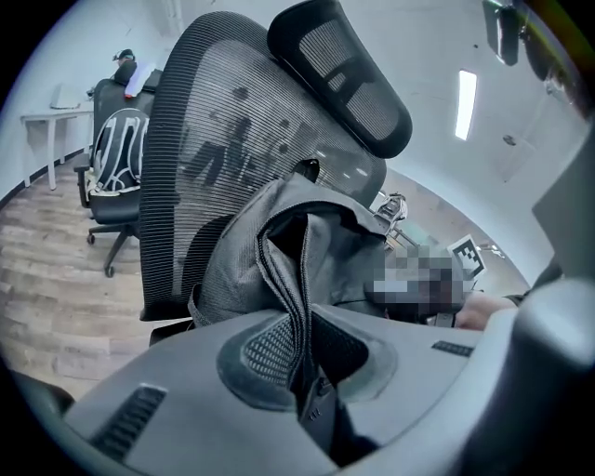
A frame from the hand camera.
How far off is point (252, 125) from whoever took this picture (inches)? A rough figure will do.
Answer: 6 inches or so.
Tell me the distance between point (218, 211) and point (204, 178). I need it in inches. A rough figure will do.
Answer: My estimate is 2 inches.
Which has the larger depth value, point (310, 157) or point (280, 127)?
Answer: Point (310, 157) is deeper.
